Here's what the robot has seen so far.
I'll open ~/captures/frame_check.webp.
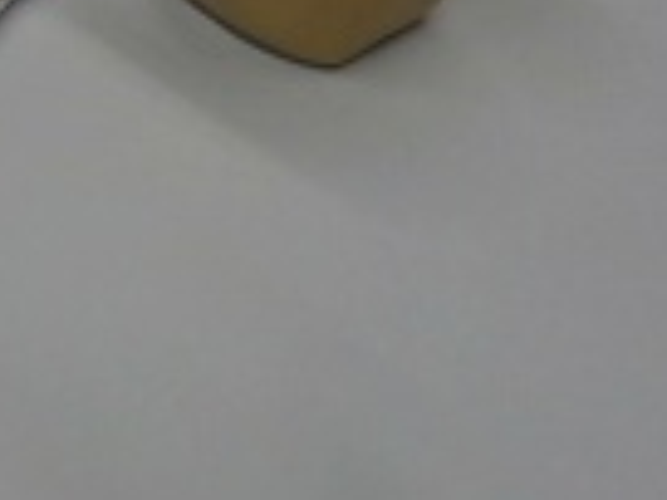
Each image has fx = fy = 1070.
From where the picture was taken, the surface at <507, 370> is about twenty-four centimetres away.
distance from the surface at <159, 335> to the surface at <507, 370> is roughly seven centimetres
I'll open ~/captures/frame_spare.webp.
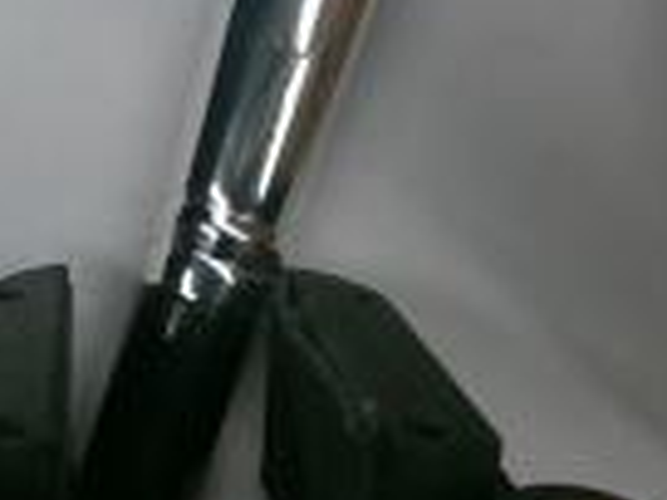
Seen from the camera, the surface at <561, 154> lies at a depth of twelve centimetres.
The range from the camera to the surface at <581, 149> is twelve centimetres.
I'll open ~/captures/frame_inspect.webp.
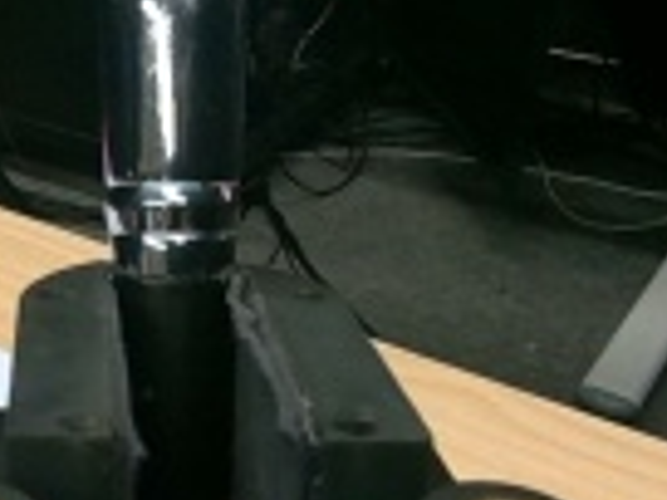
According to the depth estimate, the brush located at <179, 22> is nine centimetres from the camera.
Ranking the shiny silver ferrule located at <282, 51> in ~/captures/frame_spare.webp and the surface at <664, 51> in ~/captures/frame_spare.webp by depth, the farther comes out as the surface at <664, 51> in ~/captures/frame_spare.webp.
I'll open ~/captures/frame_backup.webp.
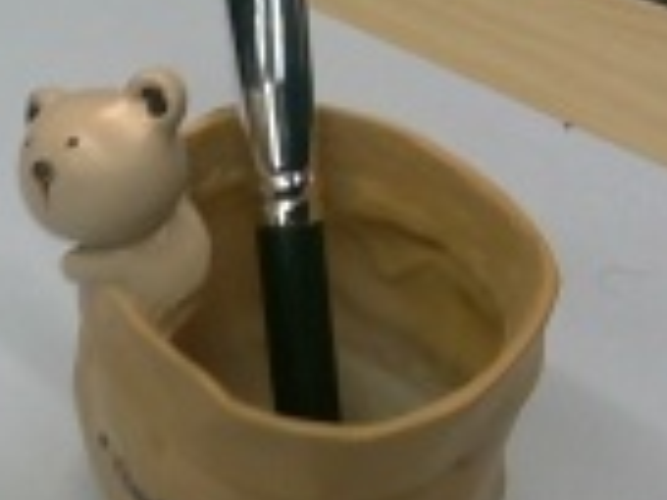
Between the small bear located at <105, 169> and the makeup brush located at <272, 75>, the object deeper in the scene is the makeup brush.
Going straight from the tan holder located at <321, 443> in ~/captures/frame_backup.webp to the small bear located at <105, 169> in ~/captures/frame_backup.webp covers five centimetres.
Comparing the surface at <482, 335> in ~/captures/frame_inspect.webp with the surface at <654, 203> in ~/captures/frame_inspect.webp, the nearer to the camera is the surface at <482, 335> in ~/captures/frame_inspect.webp.
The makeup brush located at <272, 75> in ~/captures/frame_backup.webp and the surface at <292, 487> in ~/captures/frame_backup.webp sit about seven centimetres from each other.
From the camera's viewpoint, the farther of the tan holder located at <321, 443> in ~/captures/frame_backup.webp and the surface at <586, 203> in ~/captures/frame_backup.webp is the surface at <586, 203> in ~/captures/frame_backup.webp.
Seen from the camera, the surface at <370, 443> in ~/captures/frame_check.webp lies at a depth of twenty-two centimetres.
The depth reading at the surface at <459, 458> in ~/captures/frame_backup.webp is seventeen centimetres.
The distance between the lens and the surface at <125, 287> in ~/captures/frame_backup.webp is seventeen centimetres.
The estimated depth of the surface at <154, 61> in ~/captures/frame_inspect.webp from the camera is nine centimetres.
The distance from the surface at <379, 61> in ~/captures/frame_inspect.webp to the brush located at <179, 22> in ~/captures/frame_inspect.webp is two hundred two centimetres.
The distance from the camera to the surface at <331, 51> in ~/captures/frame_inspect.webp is two hundred one centimetres.
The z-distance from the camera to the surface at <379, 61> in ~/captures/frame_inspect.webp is two hundred eight centimetres.
